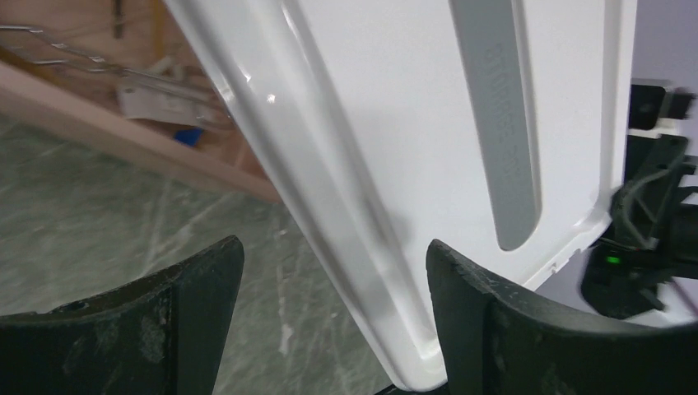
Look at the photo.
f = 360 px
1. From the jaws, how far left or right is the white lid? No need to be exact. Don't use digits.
Right one centimetre.
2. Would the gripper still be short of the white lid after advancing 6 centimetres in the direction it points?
No.
